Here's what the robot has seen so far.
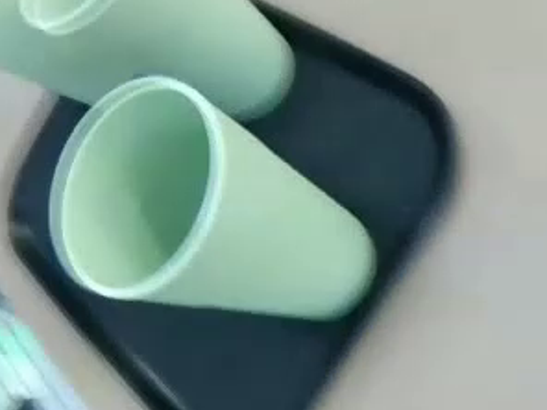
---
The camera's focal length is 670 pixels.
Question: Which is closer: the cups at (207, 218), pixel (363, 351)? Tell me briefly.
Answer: Looks like the cups at (207, 218).

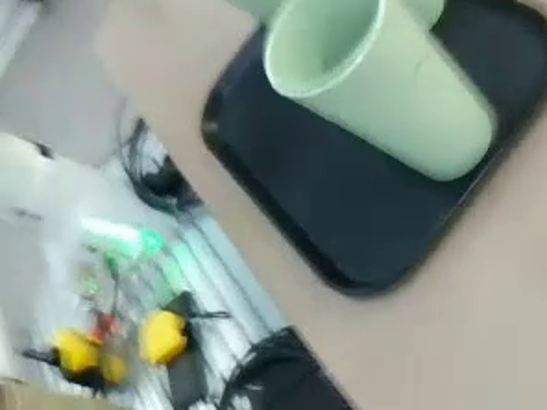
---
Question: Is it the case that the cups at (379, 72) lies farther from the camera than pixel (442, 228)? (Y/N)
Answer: N.

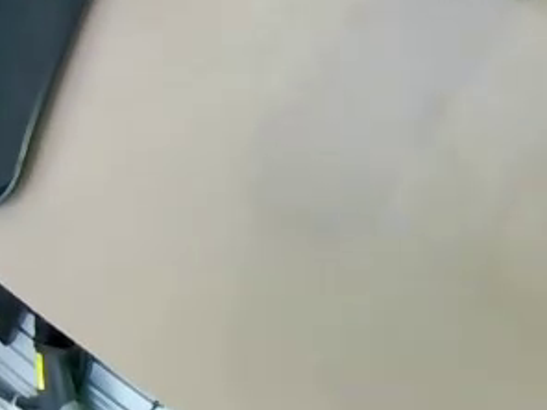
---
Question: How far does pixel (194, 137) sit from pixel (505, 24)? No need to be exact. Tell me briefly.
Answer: ~201mm

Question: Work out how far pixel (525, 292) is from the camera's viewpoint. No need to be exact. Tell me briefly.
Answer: Roughly 367mm from the viewpoint.

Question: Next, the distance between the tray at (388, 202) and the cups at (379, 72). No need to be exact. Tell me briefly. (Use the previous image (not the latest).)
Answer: Approximately 165mm.

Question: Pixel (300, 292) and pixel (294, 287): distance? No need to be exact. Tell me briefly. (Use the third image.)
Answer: Around 5mm, point to point.

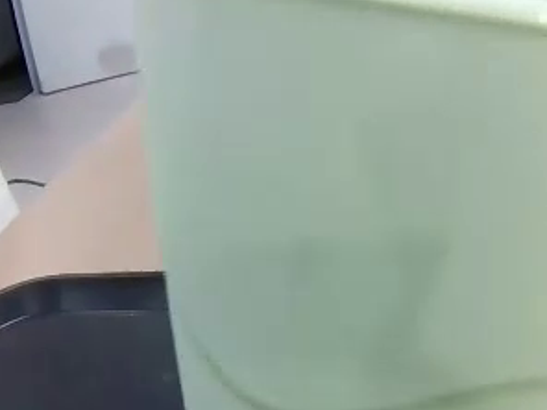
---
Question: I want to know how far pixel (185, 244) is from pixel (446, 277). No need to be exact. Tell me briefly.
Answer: Looks like 34mm.

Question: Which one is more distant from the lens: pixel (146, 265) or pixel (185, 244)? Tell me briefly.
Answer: Pixel (146, 265) is deeper.

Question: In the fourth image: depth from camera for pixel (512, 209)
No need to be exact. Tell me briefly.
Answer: About 64mm.

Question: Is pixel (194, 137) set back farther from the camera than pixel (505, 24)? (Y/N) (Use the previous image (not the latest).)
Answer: Y.

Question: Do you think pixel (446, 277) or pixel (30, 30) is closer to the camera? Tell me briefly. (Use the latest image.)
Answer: Pixel (446, 277) is closest.

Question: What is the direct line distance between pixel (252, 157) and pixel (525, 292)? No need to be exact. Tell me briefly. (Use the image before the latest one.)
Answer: My estimate is 184mm.

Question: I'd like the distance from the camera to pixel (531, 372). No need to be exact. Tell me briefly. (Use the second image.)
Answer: I'd say 387mm.

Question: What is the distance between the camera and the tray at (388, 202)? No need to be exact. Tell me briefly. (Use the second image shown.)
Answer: I'd say 506mm.

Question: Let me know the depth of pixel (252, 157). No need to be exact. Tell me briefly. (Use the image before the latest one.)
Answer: Depth: 416mm.

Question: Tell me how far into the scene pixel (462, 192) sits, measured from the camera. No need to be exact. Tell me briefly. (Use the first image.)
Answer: I'd estimate 358mm.

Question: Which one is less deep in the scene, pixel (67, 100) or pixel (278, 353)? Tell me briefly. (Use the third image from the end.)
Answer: Going with pixel (278, 353).

